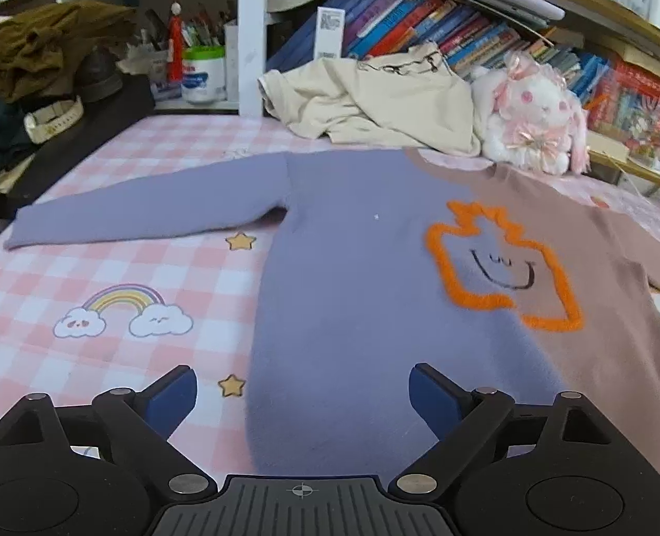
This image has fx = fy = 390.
Q: Which is the far one, the spot at pixel [160, 229] or the spot at pixel [231, 72]? Tell me briefly.
A: The spot at pixel [231, 72], by depth.
Q: How far is the spot at pixel [160, 229] to the sweater at [355, 282]? Tell me briefly.
A: Looks like 6.9 inches.
Q: How far is it from the spot at pixel [254, 10] over to the spot at pixel [356, 181]? Tell me briefly.
A: roughly 12.9 inches
Q: Report the depth value at the sweater at [355, 282]. Tell me briefly.
A: 11.1 inches.
Q: What depth does the camera see the spot at pixel [309, 533] at? Tell me briefly.
A: The camera is 1.9 inches from the spot at pixel [309, 533].
Q: Report the depth value at the spot at pixel [254, 10]. Tell me briefly.
A: 18.7 inches.
Q: How far off is the spot at pixel [249, 295] from the spot at pixel [217, 414]? Tell me briefly.
A: Approximately 3.9 inches.
Q: Tell me the distance between the camera and the spot at pixel [356, 181]. Tell me briefly.
A: 15.9 inches or so.
